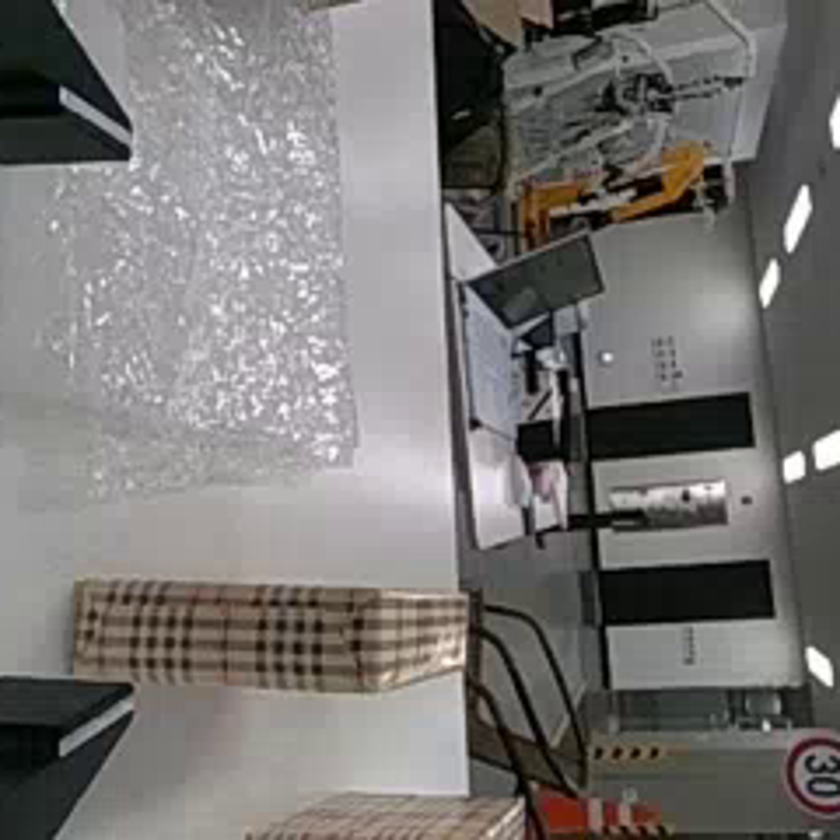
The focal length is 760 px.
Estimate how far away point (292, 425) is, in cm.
35.3
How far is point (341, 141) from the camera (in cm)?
54.3
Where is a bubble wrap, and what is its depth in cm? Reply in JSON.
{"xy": [194, 341], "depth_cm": 29.3}
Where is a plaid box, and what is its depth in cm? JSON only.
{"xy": [176, 635], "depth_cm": 22.6}
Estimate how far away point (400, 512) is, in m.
0.574
